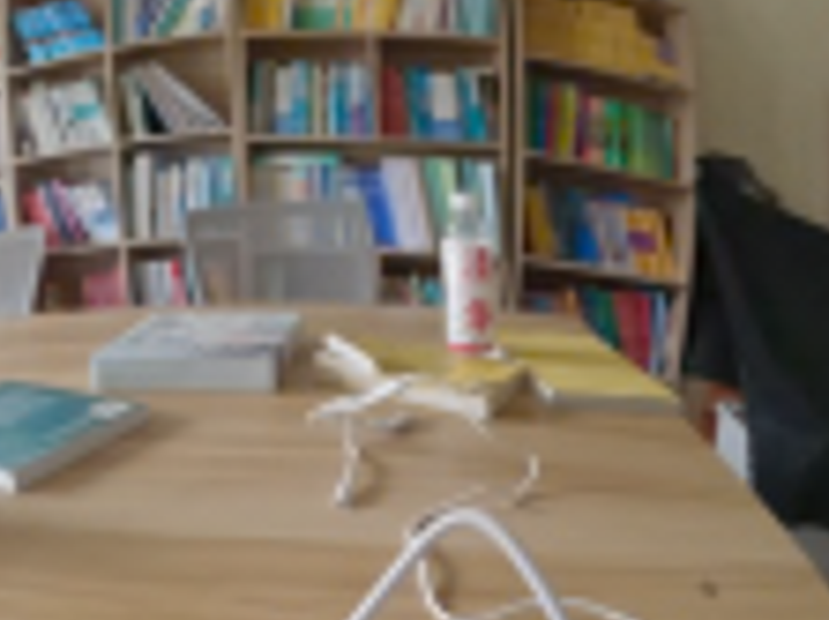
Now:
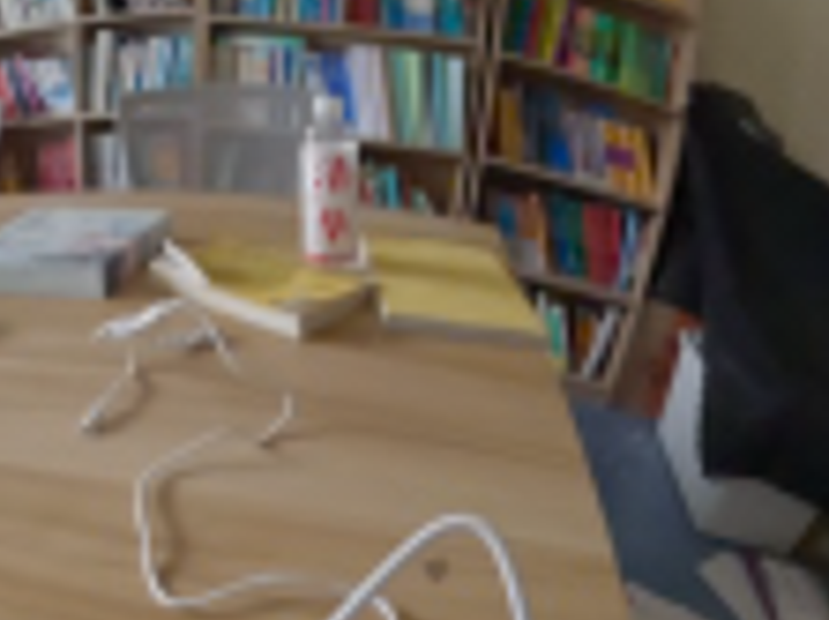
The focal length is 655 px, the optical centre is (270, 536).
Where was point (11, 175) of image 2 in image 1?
[55, 305]
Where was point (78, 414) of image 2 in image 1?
[326, 489]
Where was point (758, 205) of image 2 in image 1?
[773, 264]
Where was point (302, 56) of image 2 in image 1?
[339, 172]
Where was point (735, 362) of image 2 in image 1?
[775, 419]
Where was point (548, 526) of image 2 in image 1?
[759, 545]
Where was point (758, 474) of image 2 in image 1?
[811, 520]
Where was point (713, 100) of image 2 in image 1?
[717, 170]
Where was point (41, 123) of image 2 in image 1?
[85, 250]
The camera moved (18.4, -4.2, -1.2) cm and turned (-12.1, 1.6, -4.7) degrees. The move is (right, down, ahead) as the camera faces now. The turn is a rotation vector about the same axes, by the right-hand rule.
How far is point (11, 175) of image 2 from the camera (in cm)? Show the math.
Same point in image 1: (55, 305)
Lens distortion: too large to triangulate
Depth ~ 199.6 cm
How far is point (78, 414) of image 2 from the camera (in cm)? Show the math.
Same point in image 1: (326, 489)
Lens distortion: small
Corrected for the turn = (326, 489) rotated by (12.1, -1.6, 4.7) degrees = (319, 350)
Disparity in x = 319 - 78 = 241 px
Pixels from centre = 319 - 270 = 49 px
Depth = (focal length * move right - pixels from centre * move ahead) / disparity = (655 * 18.4 - 49 * (-1.2)) / 241 = (12052 - (-58.8)) / 241 = 12110.8 / 241 = 50.3 cm
